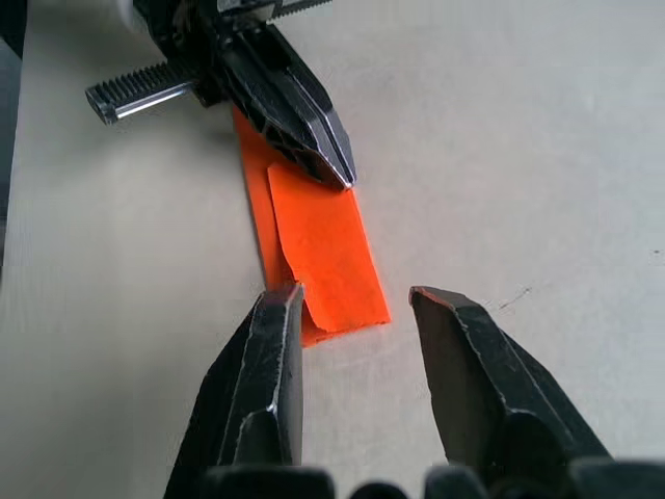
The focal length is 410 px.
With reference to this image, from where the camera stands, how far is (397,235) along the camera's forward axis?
16.8 cm

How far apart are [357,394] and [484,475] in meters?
0.080

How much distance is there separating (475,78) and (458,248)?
0.098 meters

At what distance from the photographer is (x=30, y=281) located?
156 millimetres

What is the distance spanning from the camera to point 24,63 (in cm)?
20.4

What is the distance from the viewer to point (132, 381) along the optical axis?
0.139 m

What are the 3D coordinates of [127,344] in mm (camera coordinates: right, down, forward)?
(-74, 35, 145)

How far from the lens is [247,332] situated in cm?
7.3

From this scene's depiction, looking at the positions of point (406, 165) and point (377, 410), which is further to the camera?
point (406, 165)

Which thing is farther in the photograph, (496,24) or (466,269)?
(496,24)

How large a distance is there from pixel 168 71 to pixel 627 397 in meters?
0.202

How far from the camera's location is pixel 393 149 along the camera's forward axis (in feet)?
0.614

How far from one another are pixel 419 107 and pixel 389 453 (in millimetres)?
153

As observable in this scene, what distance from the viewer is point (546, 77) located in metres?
0.205

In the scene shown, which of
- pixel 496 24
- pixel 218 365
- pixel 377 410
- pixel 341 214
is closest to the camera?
pixel 218 365

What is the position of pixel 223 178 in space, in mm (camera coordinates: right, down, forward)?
(-47, -30, 176)

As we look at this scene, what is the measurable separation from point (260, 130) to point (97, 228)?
3.09 inches

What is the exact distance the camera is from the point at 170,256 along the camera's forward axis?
16.1 centimetres

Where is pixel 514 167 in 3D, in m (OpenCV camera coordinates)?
(0.082, -0.035, 0.182)

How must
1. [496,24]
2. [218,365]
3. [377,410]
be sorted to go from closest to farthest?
[218,365] → [377,410] → [496,24]

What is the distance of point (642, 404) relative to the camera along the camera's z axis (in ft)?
0.449

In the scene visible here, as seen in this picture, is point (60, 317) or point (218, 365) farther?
point (60, 317)

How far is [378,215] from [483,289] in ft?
0.168
